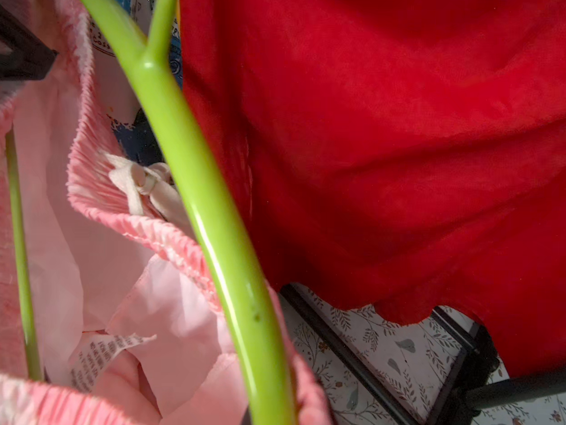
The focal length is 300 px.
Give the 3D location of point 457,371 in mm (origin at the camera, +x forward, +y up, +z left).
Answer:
(425, -214, -253)

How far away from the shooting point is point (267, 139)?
232 mm

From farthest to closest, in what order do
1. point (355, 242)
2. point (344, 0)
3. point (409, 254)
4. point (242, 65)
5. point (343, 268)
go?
point (343, 268), point (409, 254), point (355, 242), point (242, 65), point (344, 0)

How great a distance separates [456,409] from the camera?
0.369 m

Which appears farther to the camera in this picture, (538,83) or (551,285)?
(551,285)

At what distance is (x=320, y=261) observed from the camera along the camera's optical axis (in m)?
0.342

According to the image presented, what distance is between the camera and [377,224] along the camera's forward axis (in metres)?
0.255

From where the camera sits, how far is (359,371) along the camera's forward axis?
0.382 meters

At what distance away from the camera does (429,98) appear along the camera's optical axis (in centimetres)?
17.8

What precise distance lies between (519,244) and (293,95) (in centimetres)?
28.8

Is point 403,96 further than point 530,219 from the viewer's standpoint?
No

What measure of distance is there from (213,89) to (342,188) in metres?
0.110

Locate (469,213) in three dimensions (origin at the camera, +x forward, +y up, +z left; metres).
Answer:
(0.249, -0.001, -0.156)

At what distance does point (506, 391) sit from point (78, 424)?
1.331ft

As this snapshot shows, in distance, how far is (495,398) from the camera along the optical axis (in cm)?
33.6

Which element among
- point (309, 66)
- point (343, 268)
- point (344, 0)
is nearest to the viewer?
point (344, 0)

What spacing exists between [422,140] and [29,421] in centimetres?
21.4

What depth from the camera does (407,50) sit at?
0.169 metres

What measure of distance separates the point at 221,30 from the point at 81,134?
0.096 m

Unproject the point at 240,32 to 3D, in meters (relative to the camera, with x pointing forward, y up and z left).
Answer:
(0.182, 0.099, 0.025)

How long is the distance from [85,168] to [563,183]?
0.357 m

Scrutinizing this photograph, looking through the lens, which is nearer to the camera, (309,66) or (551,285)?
(309,66)

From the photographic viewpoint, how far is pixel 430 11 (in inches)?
6.07
